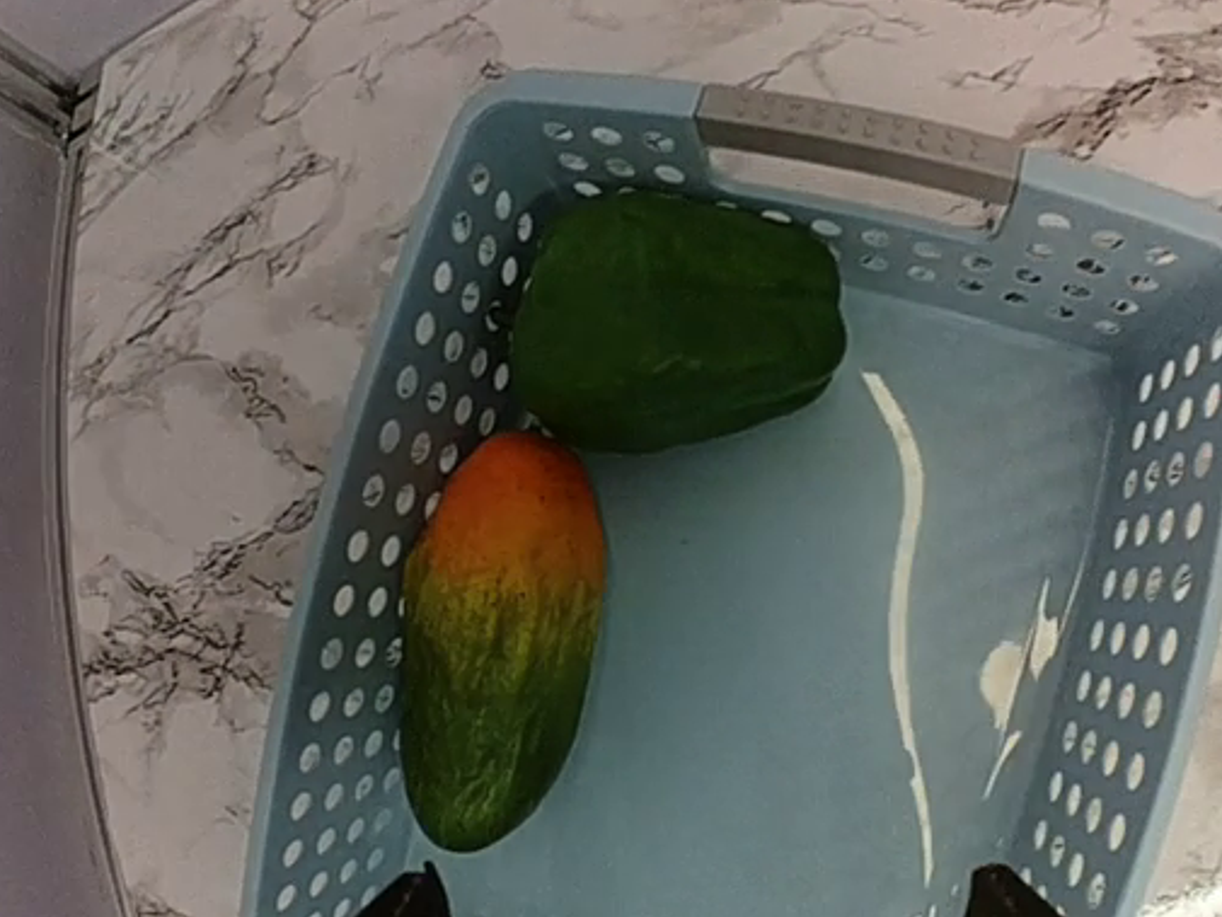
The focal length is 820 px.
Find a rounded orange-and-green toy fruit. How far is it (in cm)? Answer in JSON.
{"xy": [504, 572], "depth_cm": 20.4}
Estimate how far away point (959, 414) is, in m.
0.24
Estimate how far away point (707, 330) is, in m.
0.20
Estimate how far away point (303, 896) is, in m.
0.20
